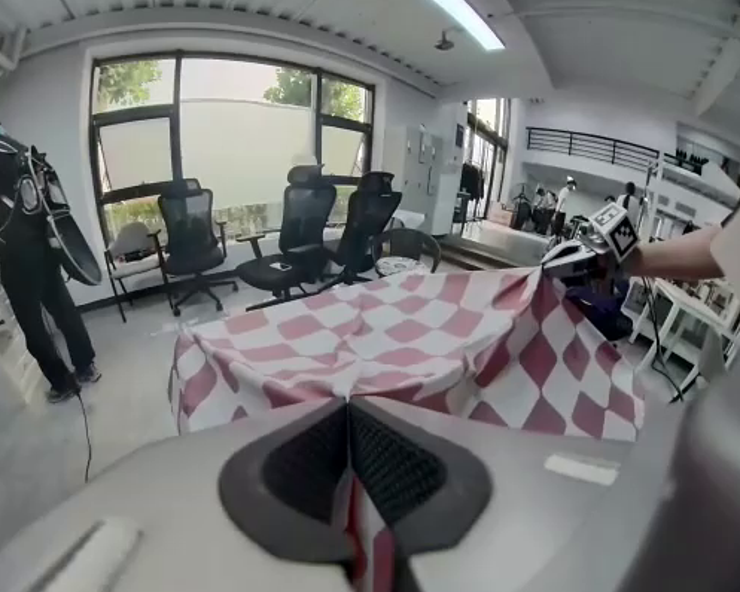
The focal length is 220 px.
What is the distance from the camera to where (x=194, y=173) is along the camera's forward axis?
1862 mm

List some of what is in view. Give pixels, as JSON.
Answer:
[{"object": "cloth", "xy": [399, 338]}]

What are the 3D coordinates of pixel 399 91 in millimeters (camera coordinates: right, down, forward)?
(544, -3197, 2769)

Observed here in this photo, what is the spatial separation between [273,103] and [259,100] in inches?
6.87

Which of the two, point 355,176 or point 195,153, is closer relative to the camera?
point 195,153

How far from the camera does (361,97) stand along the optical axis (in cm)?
270.9

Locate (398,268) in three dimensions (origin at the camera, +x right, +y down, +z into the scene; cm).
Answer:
(22.7, -21.9, 177.9)

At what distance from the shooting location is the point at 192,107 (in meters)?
1.513

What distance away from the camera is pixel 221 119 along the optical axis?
1783mm

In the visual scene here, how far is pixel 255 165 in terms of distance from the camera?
7.564 ft

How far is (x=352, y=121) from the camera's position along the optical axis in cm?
281.7

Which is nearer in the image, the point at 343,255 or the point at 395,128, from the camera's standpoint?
the point at 343,255

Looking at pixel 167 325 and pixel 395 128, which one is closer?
pixel 167 325

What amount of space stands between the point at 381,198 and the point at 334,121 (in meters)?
2.110

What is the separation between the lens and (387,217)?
5.911 feet

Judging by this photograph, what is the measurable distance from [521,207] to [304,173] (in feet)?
24.909

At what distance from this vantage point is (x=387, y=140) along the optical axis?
9.425 ft

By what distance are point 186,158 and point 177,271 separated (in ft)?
4.583
